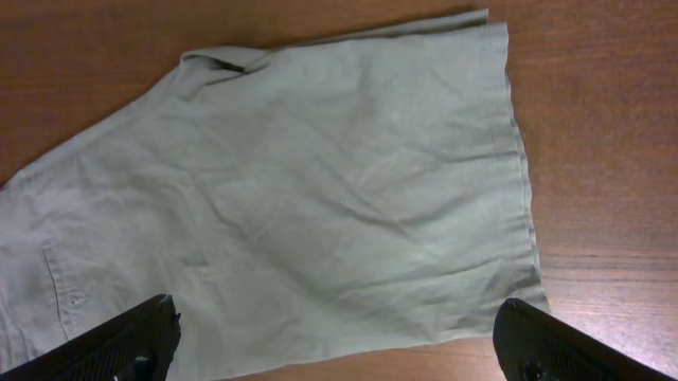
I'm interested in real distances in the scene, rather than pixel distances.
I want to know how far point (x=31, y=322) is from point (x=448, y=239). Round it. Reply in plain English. The distance separating point (x=31, y=322) and point (x=448, y=239) is roughly 47 centimeters.
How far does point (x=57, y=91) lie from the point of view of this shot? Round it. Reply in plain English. Measured from the camera, point (x=57, y=91) is 37 centimeters away.
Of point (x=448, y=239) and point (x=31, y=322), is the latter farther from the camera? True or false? true
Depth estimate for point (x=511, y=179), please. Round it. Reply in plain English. The depth at point (x=511, y=179) is 29 centimeters.
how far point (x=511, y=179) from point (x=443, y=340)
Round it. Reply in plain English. The real-world distance between point (x=511, y=179) and point (x=443, y=340) is approximately 15 centimeters.
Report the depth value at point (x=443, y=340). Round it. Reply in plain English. Point (x=443, y=340) is at a depth of 30 centimeters.
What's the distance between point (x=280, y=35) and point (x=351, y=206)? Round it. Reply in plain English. The Euclidean distance from point (x=280, y=35) to point (x=351, y=206) measures 17 centimeters.
